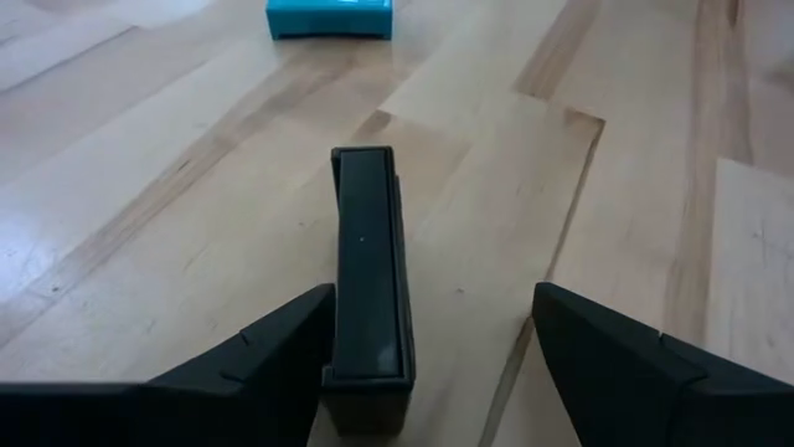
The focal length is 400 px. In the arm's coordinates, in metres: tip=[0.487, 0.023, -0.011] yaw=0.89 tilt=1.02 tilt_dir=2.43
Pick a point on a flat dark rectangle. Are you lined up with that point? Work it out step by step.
Flat dark rectangle: pixel (370, 268)
Going straight down, the gripper lands at: (435, 306)
Error right in the picture ≈ -0.018 m
Error up in the picture ≈ -0.006 m, ignoring height (the point only appears above the landing spot because of the viewpoint)
Picture right, in the arm's axes = (cos(yaw), sin(yaw)) = (cos(0.89), sin(0.89)) = (0.629, 0.777)
Picture up, in the arm's axes = (-sin(yaw), cos(yaw)) = (-0.777, 0.629)
Move = error right × picture right + error up × picture up = -0.018 × (0.629, 0.777) + (-0.006) × (-0.777, 0.629) = (-0.007, -0.018) m
Goal = tip + move = (0.487, 0.023) + (-0.007, -0.018) = (0.480, 0.005) m
Length of the move = √((-0.007)² + (-0.018)²) = 0.019 m
Lined up (within 0.02 m)? 0.019 < 0.02, so yes
